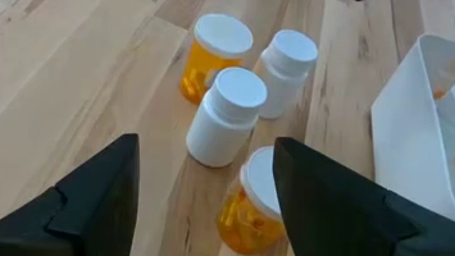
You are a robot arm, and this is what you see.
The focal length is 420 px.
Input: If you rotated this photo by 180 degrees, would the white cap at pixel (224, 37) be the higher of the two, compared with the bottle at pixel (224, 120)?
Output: No.
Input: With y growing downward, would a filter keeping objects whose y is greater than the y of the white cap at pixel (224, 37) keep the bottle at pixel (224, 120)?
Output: Yes.
